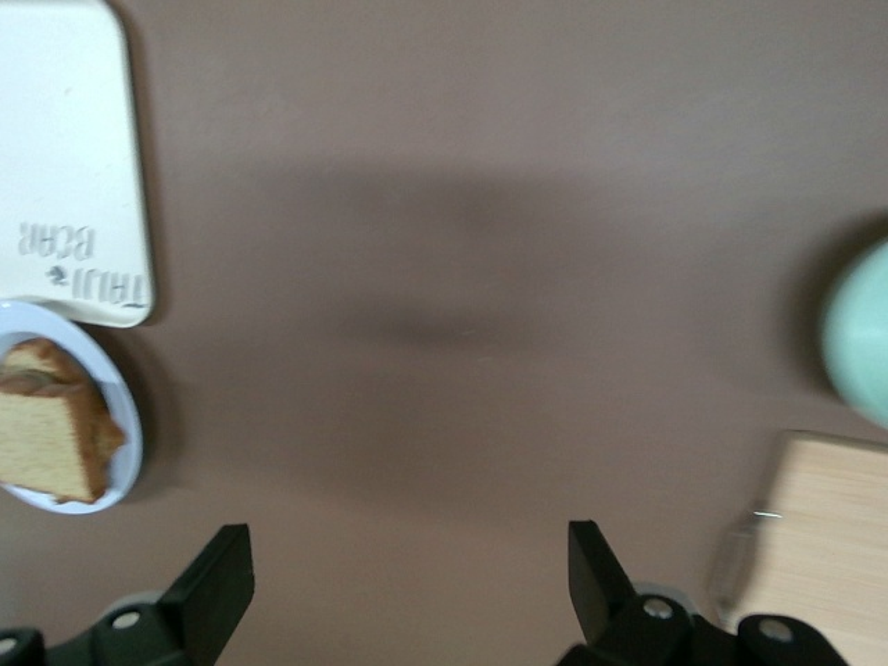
Input: gripper to the plate at 855,319 move?? left right up down fwd back
Give it in millimeters.
Output: right: 273 millimeters; up: 49 millimeters; forward: 179 millimeters
